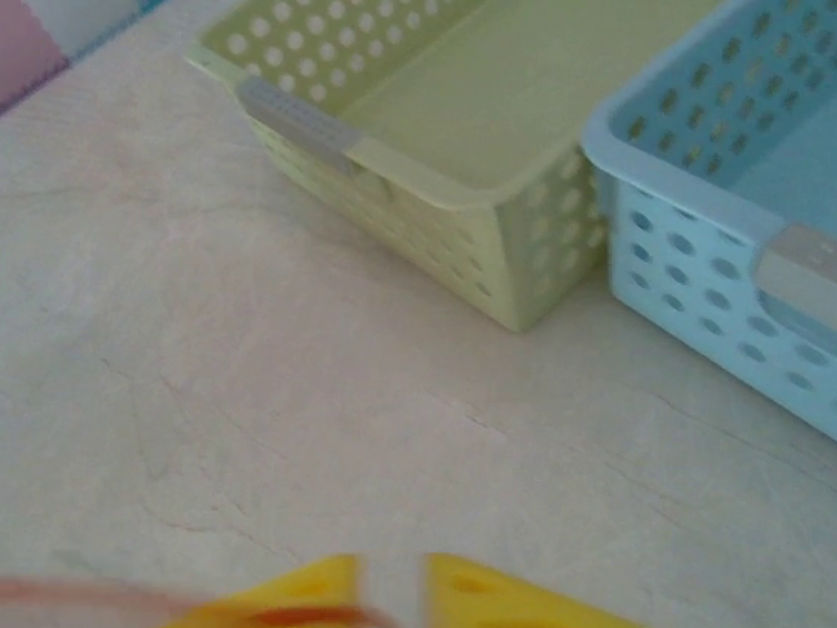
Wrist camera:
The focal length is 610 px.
<question>Is the left half of the image free of the light blue basket @ (736, 155)?</question>
<answer>yes</answer>
<question>Which side of the photo is the light blue basket @ (736, 155) not on, right or left?</question>
<answer>left</answer>
